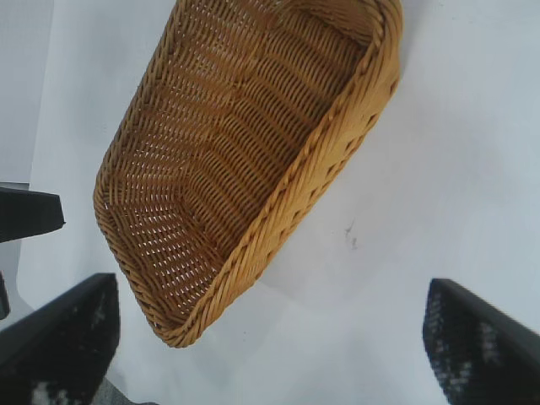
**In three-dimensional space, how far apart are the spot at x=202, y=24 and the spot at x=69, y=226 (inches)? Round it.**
14 inches

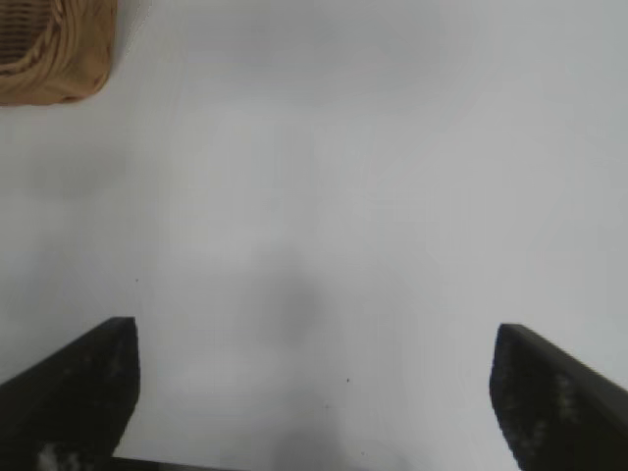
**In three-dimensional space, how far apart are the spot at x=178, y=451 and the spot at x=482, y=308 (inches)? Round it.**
7 inches

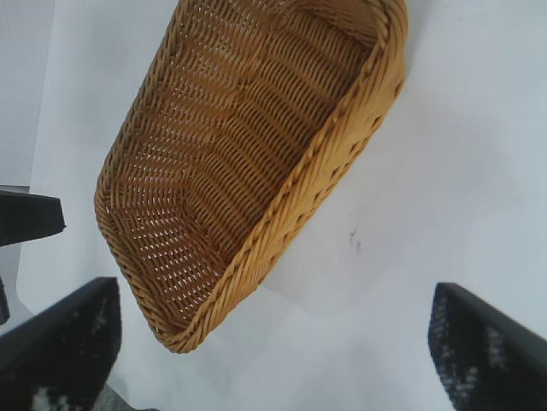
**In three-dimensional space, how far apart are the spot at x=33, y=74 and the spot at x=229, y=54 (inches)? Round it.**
17 inches

